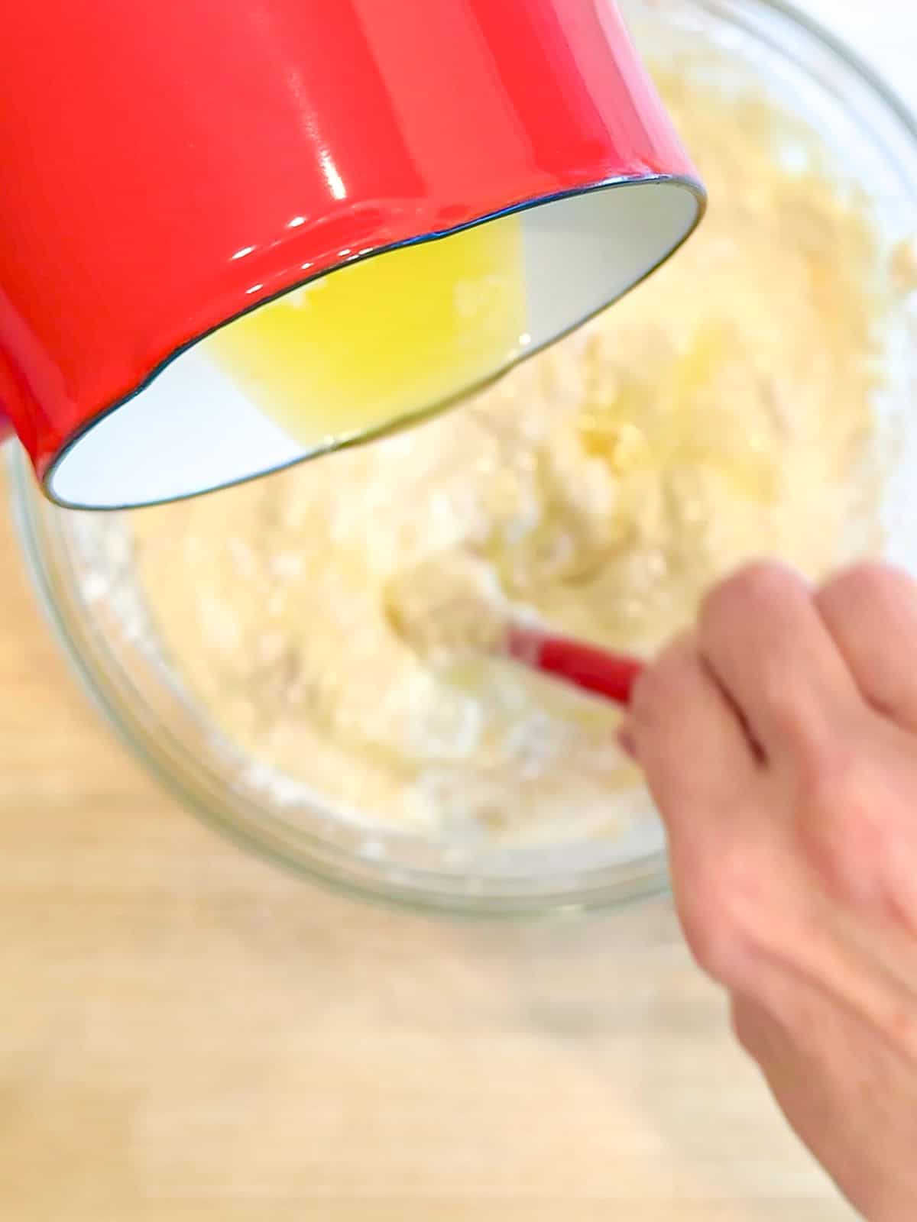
Compared with the red spatula handle, is the pool of yellow butter closer to the camera?
Answer:
Yes
Could you estimate how far the surface at [84, 28] is from the camera in millimetres?
Answer:
228 millimeters
From where this photo was taken, how far away is the surface at [777, 421] in millimetres?
Answer:
426 millimeters
What's the distance to the surface at [467, 17] from the camera position in millimetres?
Answer:
234 millimeters
How far from the camera would you say the surface at [707, 71] is in millimetres?
Answer:
417 millimeters
